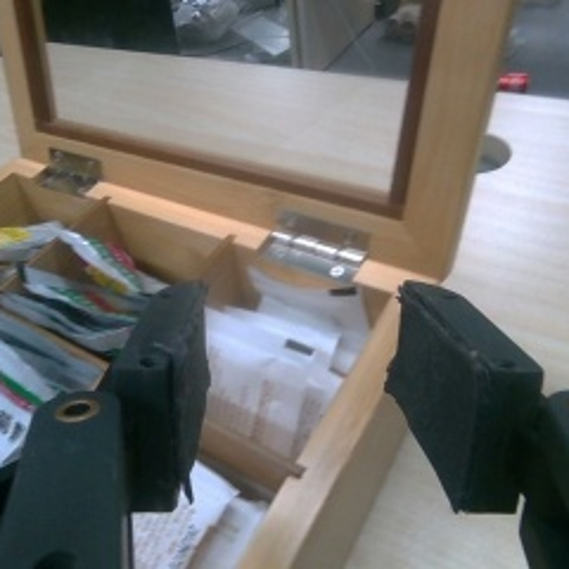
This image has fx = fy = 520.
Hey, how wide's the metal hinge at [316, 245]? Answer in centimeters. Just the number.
1.9
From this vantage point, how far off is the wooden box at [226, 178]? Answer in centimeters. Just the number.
20.6
